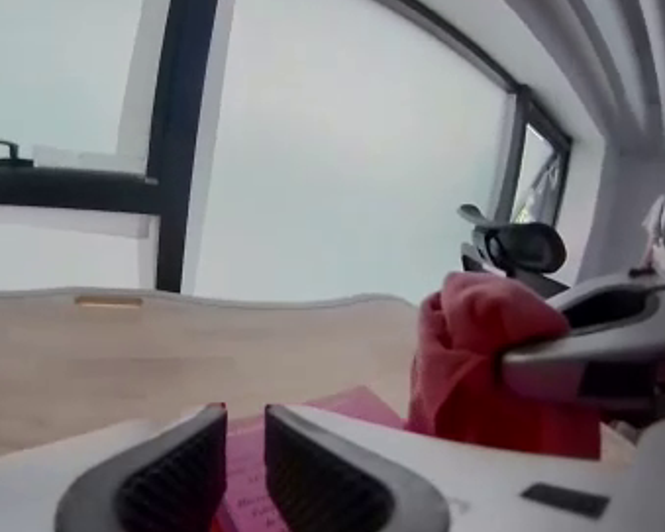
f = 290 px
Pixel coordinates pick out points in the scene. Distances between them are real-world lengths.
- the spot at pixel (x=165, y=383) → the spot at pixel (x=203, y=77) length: 0.736m
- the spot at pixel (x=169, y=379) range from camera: 0.286m
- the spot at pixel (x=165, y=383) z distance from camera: 0.277m
